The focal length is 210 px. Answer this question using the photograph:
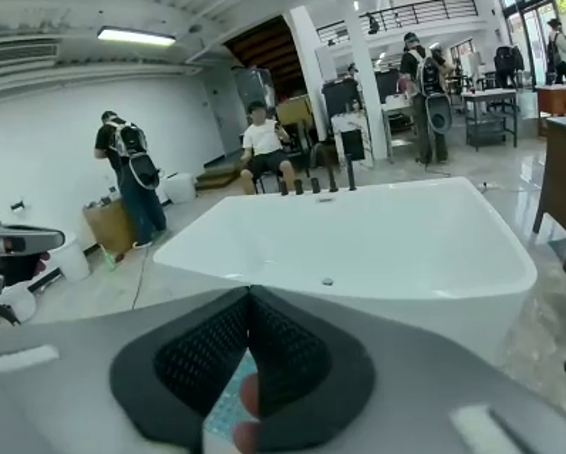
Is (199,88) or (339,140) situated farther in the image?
(199,88)

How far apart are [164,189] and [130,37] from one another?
8.316ft

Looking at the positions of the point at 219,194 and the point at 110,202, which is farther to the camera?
the point at 219,194

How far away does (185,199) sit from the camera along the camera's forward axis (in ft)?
11.545

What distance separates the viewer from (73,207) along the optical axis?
2.183 meters

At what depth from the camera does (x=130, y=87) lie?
2678mm

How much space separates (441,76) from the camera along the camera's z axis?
1.823m

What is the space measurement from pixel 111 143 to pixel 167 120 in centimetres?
203.4

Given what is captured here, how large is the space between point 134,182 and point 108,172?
3.703ft

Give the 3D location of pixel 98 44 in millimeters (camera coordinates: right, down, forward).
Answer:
(-2522, -2430, 1633)

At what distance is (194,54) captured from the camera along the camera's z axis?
2.946 meters

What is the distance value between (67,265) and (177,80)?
4069mm

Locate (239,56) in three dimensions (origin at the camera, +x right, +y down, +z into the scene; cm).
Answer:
(-79.7, -339.3, 339.4)

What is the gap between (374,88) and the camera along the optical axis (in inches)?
98.28

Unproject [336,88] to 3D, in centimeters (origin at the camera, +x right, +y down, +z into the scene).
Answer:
(89.7, -210.8, 291.2)

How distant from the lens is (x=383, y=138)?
2.814 meters

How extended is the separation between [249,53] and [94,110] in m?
3.076

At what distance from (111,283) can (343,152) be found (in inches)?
123.00

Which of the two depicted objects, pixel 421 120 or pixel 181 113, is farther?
pixel 181 113

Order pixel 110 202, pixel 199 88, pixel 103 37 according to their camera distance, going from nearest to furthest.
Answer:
pixel 103 37 < pixel 110 202 < pixel 199 88

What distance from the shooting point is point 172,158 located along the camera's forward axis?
147.59 inches

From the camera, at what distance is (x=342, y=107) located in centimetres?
303.8

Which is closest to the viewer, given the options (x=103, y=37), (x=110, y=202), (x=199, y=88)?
(x=103, y=37)
